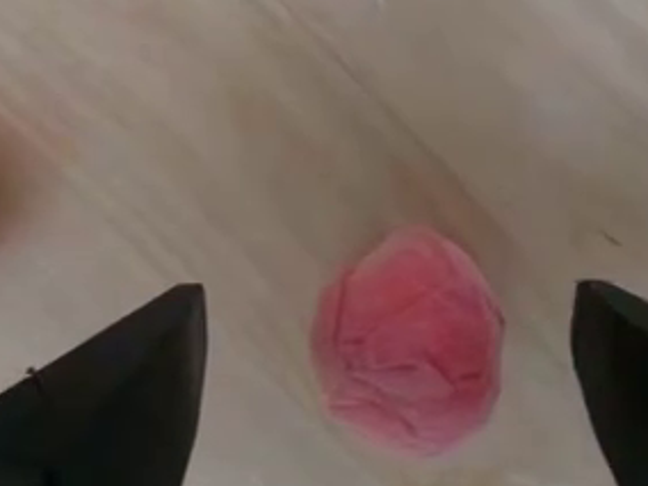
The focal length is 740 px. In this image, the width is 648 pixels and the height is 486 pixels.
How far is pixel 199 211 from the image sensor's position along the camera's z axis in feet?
0.40

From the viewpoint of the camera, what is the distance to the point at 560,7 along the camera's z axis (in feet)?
0.35

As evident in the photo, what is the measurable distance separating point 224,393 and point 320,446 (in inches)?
0.76

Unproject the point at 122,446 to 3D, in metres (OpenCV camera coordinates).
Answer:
(-0.020, 0.020, 0.074)

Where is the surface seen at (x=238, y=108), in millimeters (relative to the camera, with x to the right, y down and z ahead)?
(-14, -21, 116)

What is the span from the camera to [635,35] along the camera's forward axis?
0.11m

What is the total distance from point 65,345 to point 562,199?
0.09 m

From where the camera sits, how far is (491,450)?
0.13 metres

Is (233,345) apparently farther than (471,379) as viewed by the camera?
Yes

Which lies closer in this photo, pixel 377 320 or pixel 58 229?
pixel 377 320

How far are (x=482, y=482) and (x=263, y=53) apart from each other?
0.08 metres

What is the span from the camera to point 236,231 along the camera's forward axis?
122 mm

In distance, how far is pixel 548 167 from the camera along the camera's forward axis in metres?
0.11

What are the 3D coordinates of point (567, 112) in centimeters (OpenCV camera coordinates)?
(3.7, -2.0, 11.1)

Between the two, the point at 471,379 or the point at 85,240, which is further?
the point at 85,240

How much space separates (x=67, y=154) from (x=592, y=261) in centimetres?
8.7

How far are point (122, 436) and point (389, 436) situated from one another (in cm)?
4.3

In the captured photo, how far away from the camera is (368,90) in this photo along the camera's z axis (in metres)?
0.11

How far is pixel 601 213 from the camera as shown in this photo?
115mm

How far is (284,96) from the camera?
0.11 m
